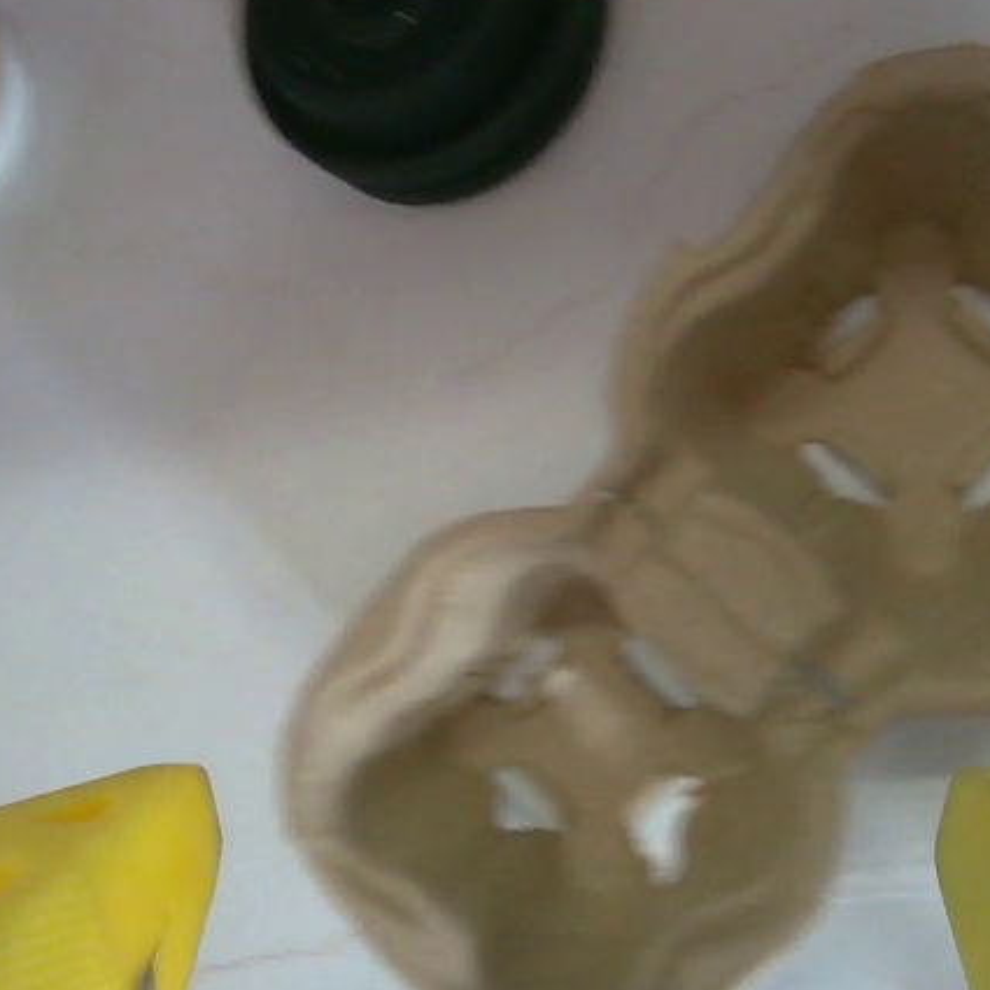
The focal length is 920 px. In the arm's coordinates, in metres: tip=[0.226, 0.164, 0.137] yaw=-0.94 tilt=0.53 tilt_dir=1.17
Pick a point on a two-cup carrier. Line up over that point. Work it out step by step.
Two-cup carrier: pixel (807, 557)
Going straight down, the gripper lands at: (702, 661)
Error right in the picture ≈ 0.019 m
Error up in the picture ≈ 0.019 m
Picture right, in the arm's axes = (cos(yaw), sin(yaw)) = (cos(-0.94), sin(-0.94)) = (0.590, -0.808)
Picture up, in the arm's axes = (-sin(yaw), cos(yaw)) = (0.808, 0.590)
Move = error right · picture right + error up · picture up = 0.019 · (0.590, -0.808) + 0.019 · (0.808, 0.590) = (0.027, -0.004) m
New position = tip + move = (0.226, 0.164) + (0.027, -0.004) = (0.253, 0.160) m
Distance to move = √(0.027² + (-0.004)²) = 0.027 m
Lined up to begin with (within 0.02 m)? 0.027 ≥ 0.02, so no
